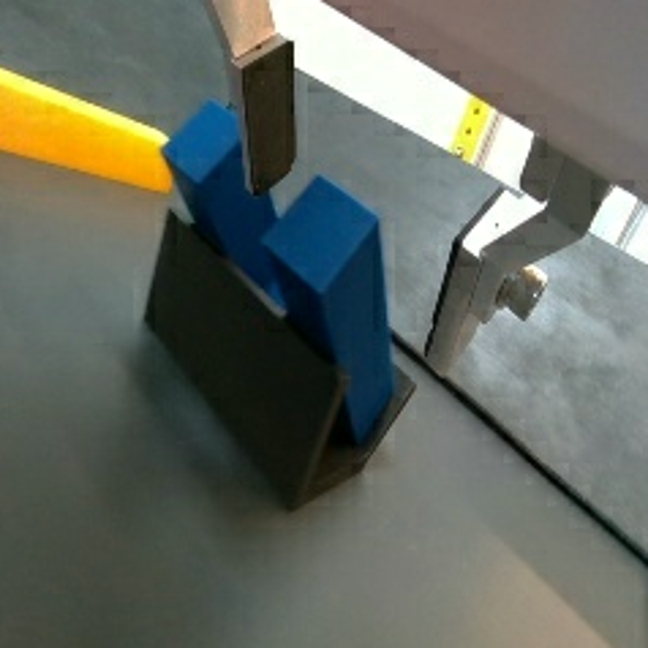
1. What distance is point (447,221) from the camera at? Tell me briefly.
Point (447,221) lies at roughly 450 millimeters from the camera.
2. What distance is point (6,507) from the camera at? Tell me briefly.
Point (6,507) lies at roughly 119 millimeters from the camera.
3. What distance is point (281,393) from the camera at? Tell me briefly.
Point (281,393) lies at roughly 173 millimeters from the camera.
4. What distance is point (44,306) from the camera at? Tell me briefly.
Point (44,306) lies at roughly 197 millimeters from the camera.
